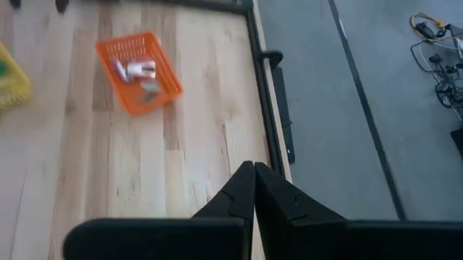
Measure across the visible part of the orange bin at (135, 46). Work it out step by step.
True span ≈ 12.1 cm
Edge pixels: (111, 82), (165, 56)
Apparent span = √((165 - 111)² + (82 - 56)²) = 60 px
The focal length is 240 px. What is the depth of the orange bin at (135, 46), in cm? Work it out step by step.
Distance = focal length · true span / apparent span = 240 · 12.1 / 60 = 48.4 cm
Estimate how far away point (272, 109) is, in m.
0.555
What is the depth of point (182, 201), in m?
0.440
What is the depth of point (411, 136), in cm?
196.5
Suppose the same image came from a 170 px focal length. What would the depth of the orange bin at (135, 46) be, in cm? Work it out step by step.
Distance = focal length · true span / apparent span = 170 · 12.1 / 60 = 34.3 cm
